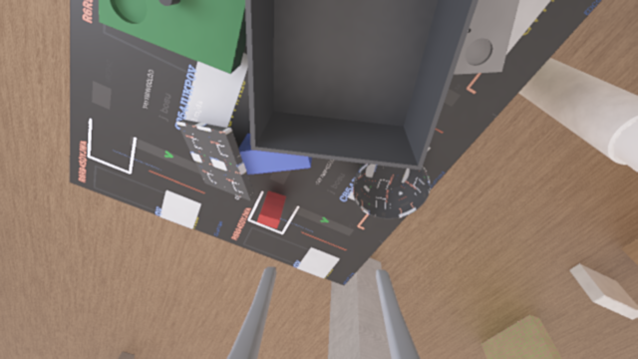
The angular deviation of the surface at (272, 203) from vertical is 0°.
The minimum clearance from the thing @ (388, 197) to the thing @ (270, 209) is 13.2 centimeters.
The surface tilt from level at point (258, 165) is 0°.
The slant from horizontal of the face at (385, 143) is 90°.
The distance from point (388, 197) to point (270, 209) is 21.0 centimeters.
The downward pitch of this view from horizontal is 55°.
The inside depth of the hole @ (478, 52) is 0.7 centimeters.
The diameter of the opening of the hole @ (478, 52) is 3.4 centimeters.
